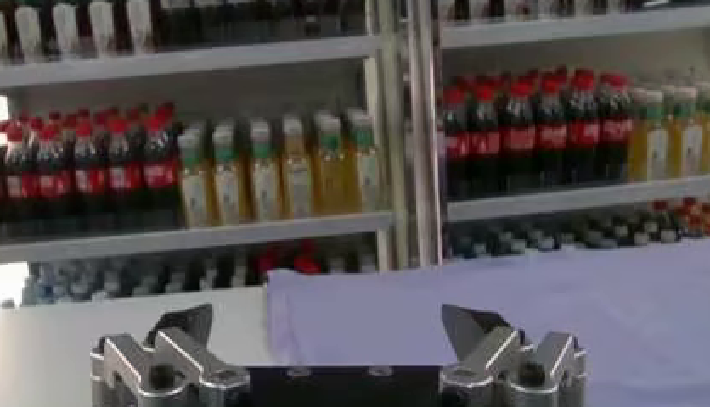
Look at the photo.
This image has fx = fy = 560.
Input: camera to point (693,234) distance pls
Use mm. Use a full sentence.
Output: Point (693,234) is at a depth of 1335 mm.
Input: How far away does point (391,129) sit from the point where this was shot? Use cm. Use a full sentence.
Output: Point (391,129) has a depth from the camera of 114.7 cm.
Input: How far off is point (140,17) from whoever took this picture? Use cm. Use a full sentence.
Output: In this image, the depth of point (140,17) is roughly 107.0 cm.
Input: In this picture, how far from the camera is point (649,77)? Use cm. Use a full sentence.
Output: Point (649,77) has a depth from the camera of 151.3 cm.
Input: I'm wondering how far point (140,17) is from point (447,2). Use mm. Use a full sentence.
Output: As the crow flies, point (447,2) to point (140,17) is 629 mm.
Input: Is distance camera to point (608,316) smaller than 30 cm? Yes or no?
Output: no
